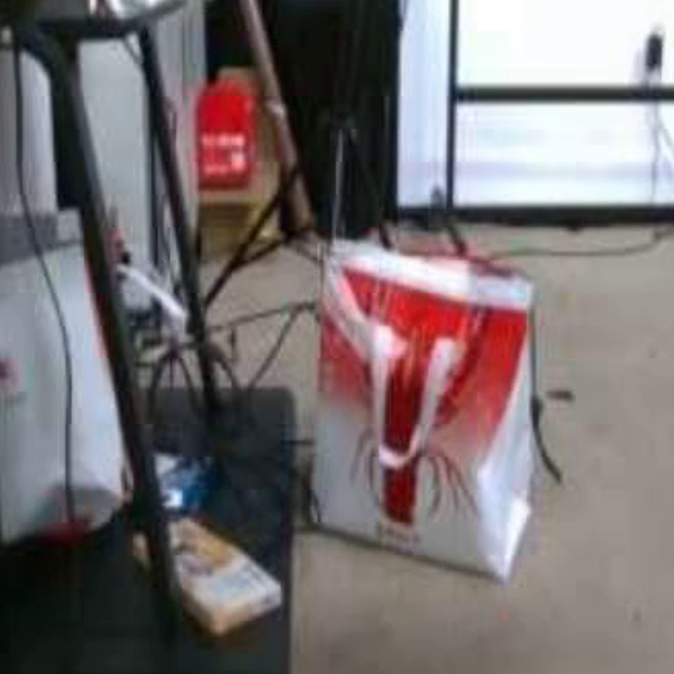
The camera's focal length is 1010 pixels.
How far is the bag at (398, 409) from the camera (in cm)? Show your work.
Actual size ≈ 29.2 cm
Endpoints: (318, 406), (529, 415)
Apparent size = √((529 − 318)² + (415 − 406)²) = 211 px
Distance from the camera = focal length × actual size / apparent size = 1010 × 29.2 / 211 = 139.8 cm
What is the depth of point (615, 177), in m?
2.998
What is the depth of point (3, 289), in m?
1.128
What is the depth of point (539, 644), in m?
1.248
